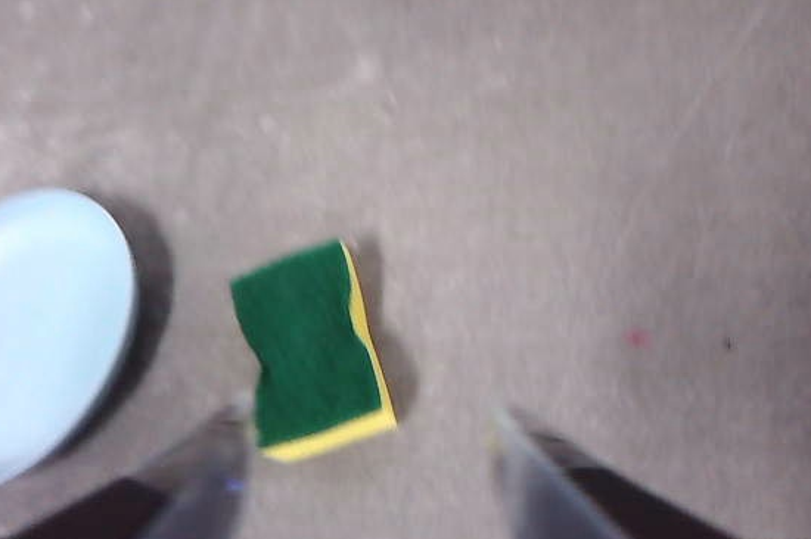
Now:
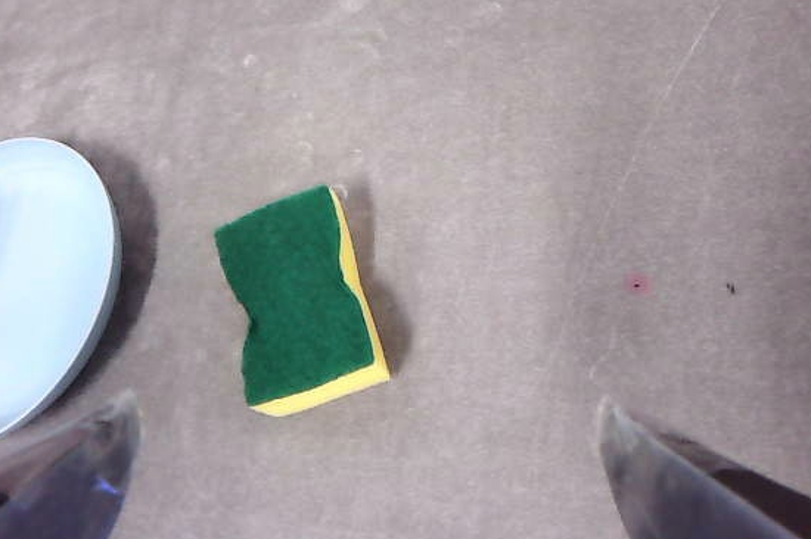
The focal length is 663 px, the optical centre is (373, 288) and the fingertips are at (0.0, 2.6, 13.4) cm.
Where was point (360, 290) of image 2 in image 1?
[369, 340]
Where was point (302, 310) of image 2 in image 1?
[313, 358]
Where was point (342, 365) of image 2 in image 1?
[351, 412]
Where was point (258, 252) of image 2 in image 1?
[272, 302]
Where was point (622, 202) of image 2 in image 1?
[622, 261]
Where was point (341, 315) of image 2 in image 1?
[350, 364]
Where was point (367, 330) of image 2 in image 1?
[375, 378]
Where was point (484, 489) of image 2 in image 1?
[488, 536]
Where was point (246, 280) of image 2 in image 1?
[260, 329]
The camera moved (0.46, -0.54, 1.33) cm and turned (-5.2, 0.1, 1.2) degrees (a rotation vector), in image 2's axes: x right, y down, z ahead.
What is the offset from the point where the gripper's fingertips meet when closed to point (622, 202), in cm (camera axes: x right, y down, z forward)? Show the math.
Same point in image 1: (622, 261)
Lens distortion: small
Corrected for the turn = (622, 261) rotated by (5.2, -0.1, -1.2) degrees = (621, 195)
Parallax in y = 195 − 202 = -7 px, too small to triangulate
Depth ≈ 31.1 cm
Right of the camera = (x − centre x) × depth ÷ focal length = (622 − 373) × 31.1 ÷ 663 = 11.7 cm
Down from the camera = (y − centre y) × depth ÷ focal length = (202 − 288) × 31.1 ÷ 663 = -4.0 cm
From the fingertips = (right, down, depth) − fingertips = (11.7, -4.0, 31.1) − (0.0, 2.6, 13.4) = (11.7, -6.6, 17.7) cm
If I closed now, would that point be between the fingertips? no
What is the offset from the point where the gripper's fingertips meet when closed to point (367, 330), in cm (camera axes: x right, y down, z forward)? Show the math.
Same point in image 1: (375, 378)
Lens distortion: small
Corrected for the turn = (375, 378) rotated by (5.2, -0.1, -1.2) degrees = (375, 317)
Parallax in y = 317 − 330 = -13 px
Pixels from centre = 317 − 288 = 29 px
Depth = (focal length × move down − pixels from centre × move ahead) ÷ parallax = (663 × (-0.54) − 29 × 1.33) ÷ (-13) = (-358.02 − 38.57) ÷ (-13) = -396.59 ÷ (-13) = 30.5 cm
Right of the camera = (x − centre x) × depth ÷ focal length = (367 − 373) × 30.5 ÷ 663 = -0.3 cm
Down from the camera = (y − centre y) × depth ÷ focal length = (330 − 288) × 30.5 ÷ 663 = 1.9 cm
From the fingertips = (right, down, depth) − fingertips = (-0.3, 1.9, 30.5) − (0.0, 2.6, 13.4) = (-0.3, -0.7, 17.1) cm
If I closed now, would that point be between the fingertips? no
